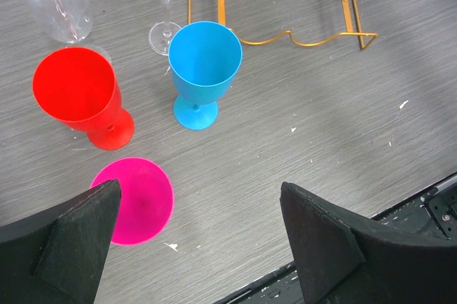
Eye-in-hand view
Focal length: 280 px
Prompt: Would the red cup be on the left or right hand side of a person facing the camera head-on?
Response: Right

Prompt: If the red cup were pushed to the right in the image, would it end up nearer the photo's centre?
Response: Yes

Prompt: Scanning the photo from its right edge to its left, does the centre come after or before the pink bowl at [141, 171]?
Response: Before

